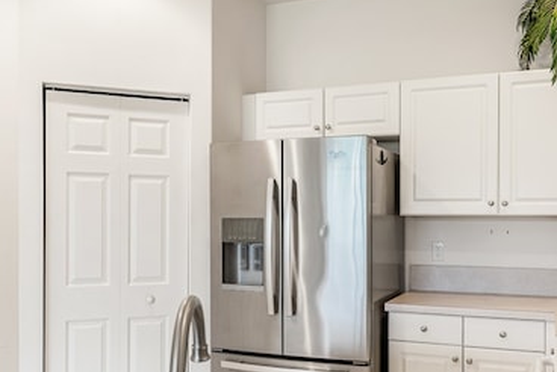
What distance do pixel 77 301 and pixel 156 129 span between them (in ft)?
3.18

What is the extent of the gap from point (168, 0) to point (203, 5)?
179 millimetres

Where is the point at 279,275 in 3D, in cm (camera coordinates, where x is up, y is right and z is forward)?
(-43, 1, 282)

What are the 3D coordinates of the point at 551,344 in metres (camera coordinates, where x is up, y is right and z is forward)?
(-0.68, 1.18, 2.50)

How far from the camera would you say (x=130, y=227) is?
3118 millimetres

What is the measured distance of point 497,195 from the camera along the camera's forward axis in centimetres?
288

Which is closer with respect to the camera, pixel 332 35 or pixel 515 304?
pixel 515 304

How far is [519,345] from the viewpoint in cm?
256

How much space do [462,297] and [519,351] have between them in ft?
1.69

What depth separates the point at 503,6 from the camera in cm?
327

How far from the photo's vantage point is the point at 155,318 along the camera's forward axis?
3.13 meters

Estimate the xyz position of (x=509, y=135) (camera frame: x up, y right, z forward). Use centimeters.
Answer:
(24, 111, 286)

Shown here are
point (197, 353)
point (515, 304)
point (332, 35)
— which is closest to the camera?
point (197, 353)

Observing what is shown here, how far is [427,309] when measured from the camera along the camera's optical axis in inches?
107

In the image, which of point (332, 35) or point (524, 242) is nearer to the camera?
point (524, 242)

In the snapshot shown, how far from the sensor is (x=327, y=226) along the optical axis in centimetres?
276

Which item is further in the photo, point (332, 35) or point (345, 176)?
point (332, 35)

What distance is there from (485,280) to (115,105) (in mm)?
2164

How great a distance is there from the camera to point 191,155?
10.5 feet

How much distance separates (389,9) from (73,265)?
7.44 ft

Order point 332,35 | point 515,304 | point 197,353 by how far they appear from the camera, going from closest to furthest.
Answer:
point 197,353 < point 515,304 < point 332,35

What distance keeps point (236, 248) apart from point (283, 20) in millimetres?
1602

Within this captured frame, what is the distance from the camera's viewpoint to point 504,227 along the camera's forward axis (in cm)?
316
